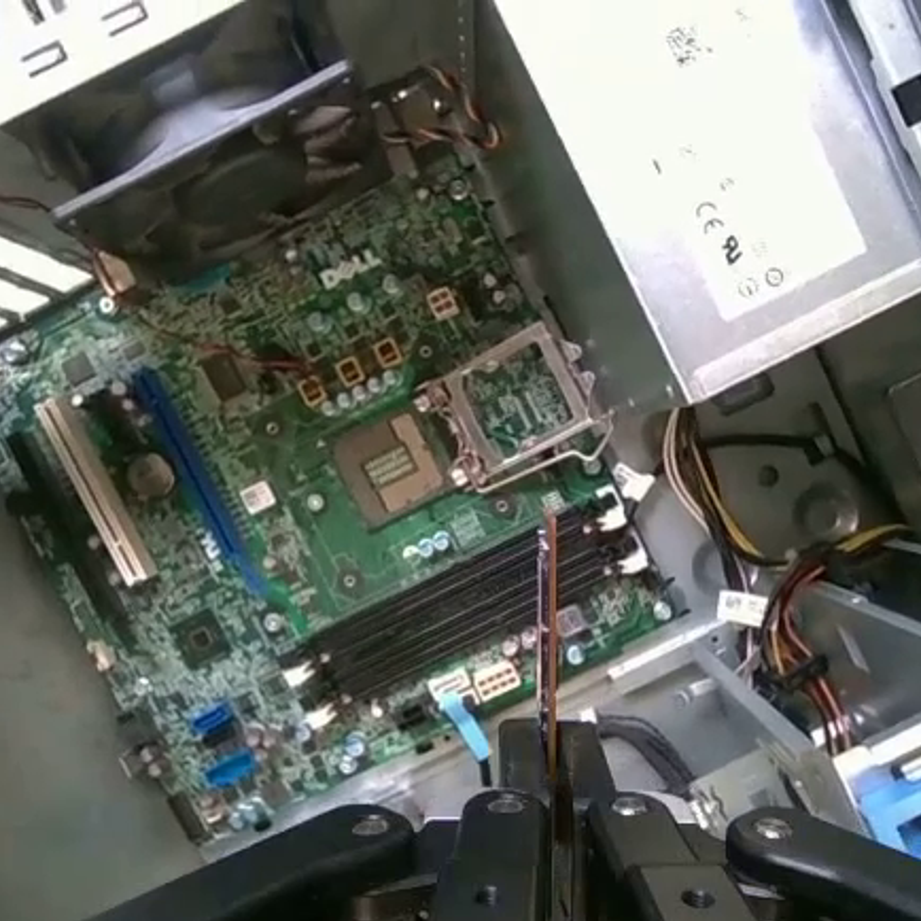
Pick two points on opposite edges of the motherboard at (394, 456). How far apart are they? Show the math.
Actual size ≈ 24.8 cm
Edge pixels: (70, 611), (582, 368)
Size in the image = √((582 − 70)² + (611 − 368)²) = 567 px
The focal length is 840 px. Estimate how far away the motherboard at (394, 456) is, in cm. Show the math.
Depth = focal length × actual size ÷ size in the image = 840 × 24.8 ÷ 567 = 36.7 cm
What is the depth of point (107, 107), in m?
0.218
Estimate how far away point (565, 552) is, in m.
0.365
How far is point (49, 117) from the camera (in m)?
0.212
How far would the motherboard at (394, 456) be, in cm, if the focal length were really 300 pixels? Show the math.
Depth = focal length × actual size ÷ size in the image = 300 × 24.8 ÷ 567 = 13.1 cm
